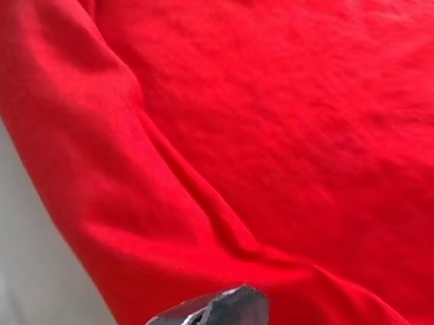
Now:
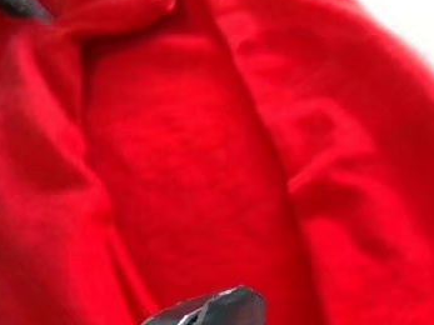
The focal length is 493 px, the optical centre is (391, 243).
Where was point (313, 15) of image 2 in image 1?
out of view
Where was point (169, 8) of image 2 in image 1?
out of view
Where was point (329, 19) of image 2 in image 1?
out of view
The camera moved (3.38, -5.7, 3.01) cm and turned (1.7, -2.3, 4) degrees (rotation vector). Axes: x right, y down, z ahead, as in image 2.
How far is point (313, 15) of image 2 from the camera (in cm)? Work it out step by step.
Match in image 1: out of view, so can't triangulate
Depth ~ 22.9 cm
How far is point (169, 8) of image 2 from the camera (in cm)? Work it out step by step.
Match in image 1: out of view, so can't triangulate
Depth ~ 23.8 cm
